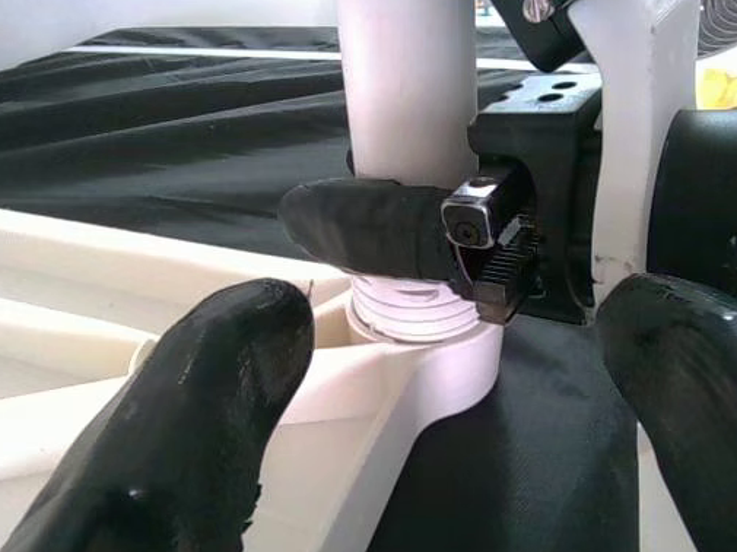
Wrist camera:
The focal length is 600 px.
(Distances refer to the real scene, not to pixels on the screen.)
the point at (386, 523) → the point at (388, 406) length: 35 mm
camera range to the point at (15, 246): 270 mm
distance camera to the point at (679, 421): 73 mm
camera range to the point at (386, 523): 176 mm
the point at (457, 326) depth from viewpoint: 182 mm
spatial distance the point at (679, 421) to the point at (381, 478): 112 mm
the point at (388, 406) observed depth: 175 mm
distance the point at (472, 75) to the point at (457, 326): 73 mm
